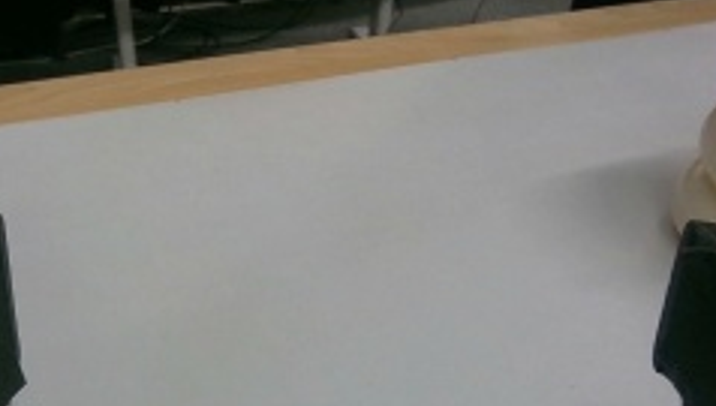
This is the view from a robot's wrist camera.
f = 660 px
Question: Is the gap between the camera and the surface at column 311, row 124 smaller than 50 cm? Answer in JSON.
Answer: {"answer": true}

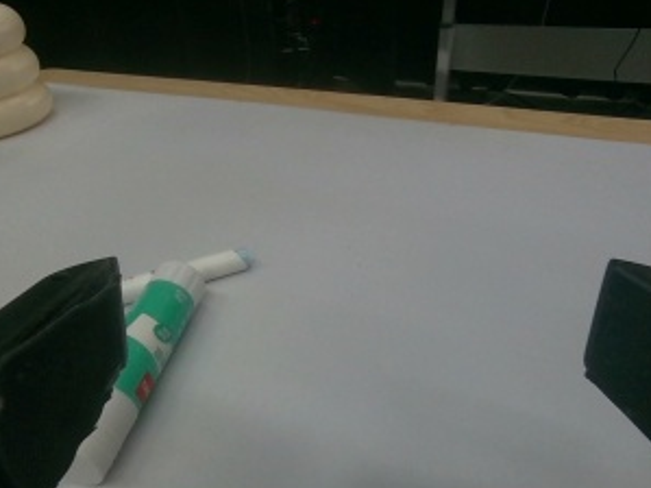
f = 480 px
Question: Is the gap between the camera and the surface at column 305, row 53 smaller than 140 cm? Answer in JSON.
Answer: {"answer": false}

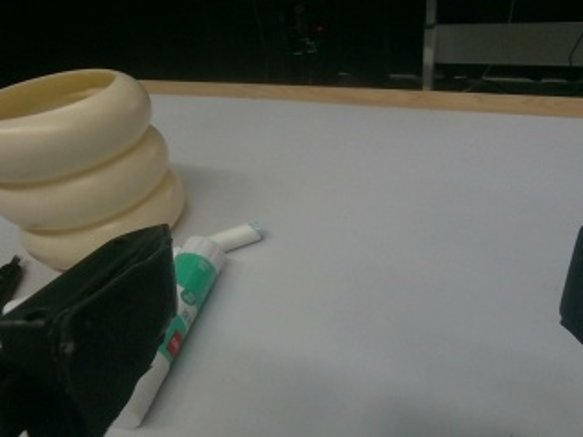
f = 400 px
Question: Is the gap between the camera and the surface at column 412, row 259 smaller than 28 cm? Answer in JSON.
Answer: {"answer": true}

